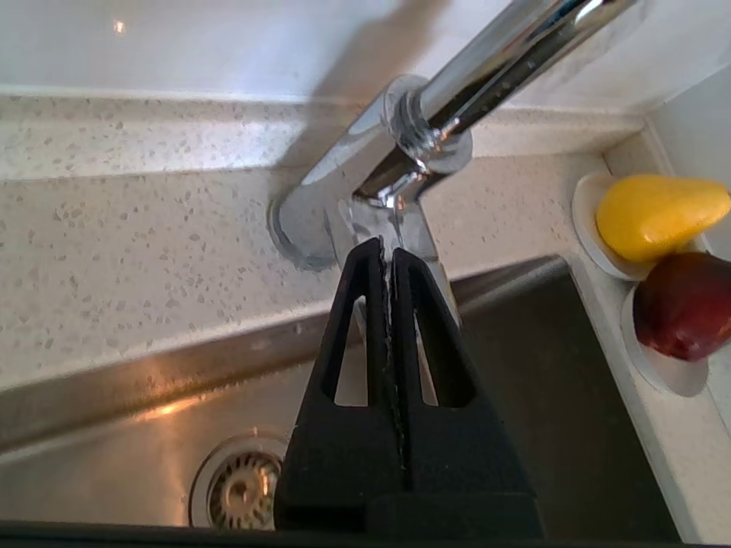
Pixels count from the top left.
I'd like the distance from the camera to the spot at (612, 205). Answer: About 0.447 m.
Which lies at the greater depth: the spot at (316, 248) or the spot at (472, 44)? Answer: The farther one is the spot at (316, 248).
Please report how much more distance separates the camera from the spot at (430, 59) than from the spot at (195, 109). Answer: The spot at (430, 59) sits 0.037 m further back.
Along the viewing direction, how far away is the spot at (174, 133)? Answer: About 0.247 m.
